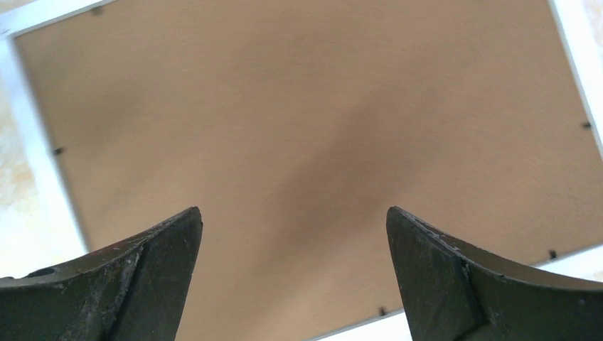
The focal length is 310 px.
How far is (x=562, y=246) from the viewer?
0.837ft

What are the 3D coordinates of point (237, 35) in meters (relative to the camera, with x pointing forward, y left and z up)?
(0.259, 0.054, 0.116)

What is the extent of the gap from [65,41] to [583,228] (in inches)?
18.47

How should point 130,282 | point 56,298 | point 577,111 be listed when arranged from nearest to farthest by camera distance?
1. point 56,298
2. point 130,282
3. point 577,111

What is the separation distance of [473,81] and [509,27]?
5.3cm

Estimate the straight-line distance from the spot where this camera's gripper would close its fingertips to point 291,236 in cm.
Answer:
11.8

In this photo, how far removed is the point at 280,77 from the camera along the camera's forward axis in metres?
0.259

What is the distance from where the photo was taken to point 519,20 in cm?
25.1

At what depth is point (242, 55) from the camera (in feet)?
0.851

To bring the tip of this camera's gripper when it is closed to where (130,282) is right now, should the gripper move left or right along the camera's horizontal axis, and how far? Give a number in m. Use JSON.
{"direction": "left", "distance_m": 0.044}

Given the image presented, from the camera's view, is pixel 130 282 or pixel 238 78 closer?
pixel 130 282

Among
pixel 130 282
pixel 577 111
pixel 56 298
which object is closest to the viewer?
pixel 56 298

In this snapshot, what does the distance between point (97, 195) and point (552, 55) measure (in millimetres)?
404

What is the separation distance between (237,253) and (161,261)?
0.164 metres

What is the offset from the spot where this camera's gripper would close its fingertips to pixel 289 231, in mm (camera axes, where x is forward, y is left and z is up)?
(113, 7, -30)

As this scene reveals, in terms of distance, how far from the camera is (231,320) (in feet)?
0.873

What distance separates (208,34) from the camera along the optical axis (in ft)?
0.852

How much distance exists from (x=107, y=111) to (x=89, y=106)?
17 mm

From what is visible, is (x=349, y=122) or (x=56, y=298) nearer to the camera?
(x=56, y=298)

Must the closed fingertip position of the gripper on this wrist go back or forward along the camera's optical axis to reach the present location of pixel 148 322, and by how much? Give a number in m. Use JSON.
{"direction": "back", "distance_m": 0.052}

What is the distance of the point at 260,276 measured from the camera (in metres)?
0.264

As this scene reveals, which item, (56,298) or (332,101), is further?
(332,101)

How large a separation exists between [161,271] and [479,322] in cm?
9.6

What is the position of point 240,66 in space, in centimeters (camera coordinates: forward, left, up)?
(26.0, 5.2, 9.0)

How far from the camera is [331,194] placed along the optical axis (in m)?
0.260

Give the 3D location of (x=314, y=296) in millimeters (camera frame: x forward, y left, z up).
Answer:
(263, -11, -106)

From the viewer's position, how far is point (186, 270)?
0.421ft
